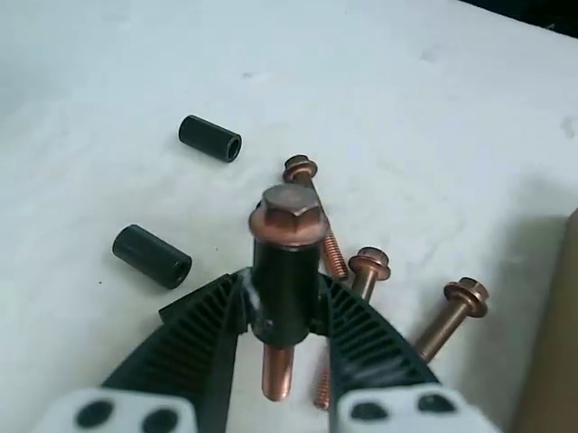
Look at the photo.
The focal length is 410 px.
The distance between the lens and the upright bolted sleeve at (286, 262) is 11.0 cm.
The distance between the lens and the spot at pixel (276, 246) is 10.8 cm.
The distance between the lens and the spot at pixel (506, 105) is 30.1 cm.
